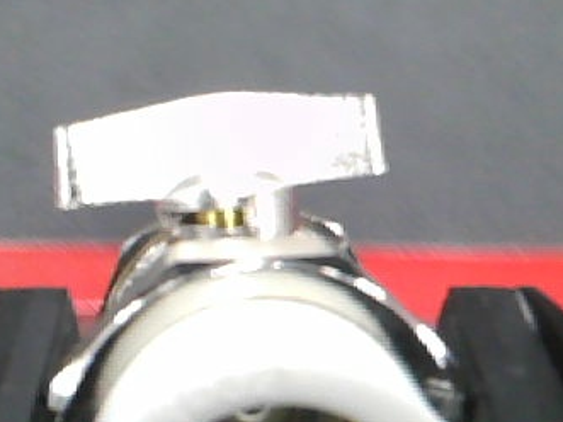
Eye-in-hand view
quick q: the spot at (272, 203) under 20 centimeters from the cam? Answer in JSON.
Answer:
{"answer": true}
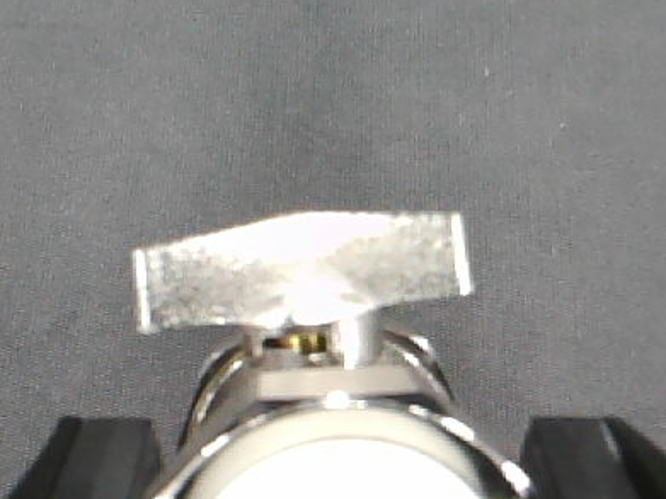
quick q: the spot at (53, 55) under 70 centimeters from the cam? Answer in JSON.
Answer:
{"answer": true}
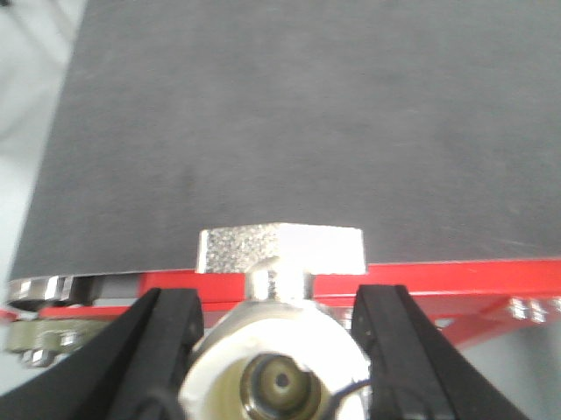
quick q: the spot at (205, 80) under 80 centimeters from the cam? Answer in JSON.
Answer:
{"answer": true}
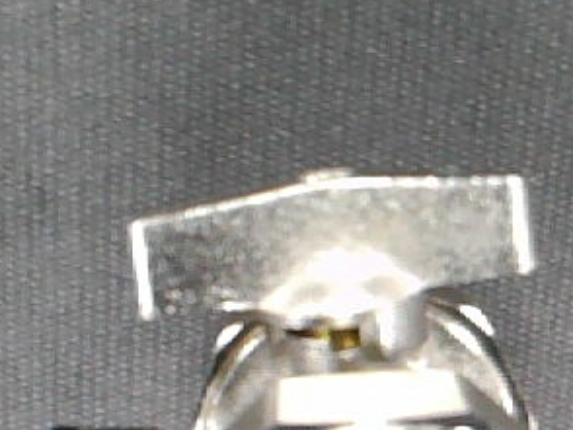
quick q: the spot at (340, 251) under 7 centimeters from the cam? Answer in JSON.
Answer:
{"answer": false}
